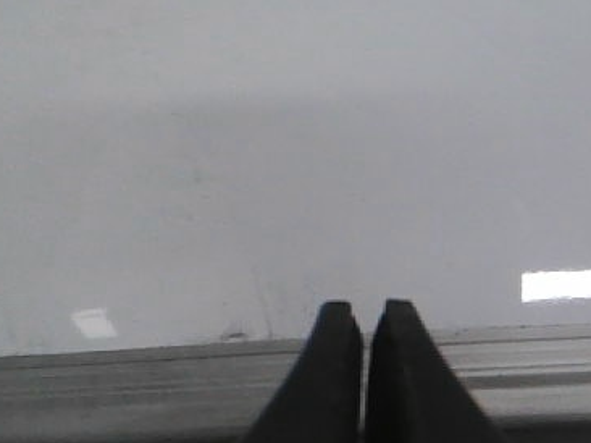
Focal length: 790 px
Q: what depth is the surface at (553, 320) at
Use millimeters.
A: 171 mm
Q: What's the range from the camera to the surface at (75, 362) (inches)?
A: 7.7 in
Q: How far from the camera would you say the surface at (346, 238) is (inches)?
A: 7.2 in
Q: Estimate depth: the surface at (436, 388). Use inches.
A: 3.5 in
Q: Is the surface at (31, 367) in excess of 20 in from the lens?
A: nope
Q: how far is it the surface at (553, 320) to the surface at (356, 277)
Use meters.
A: 0.044 m
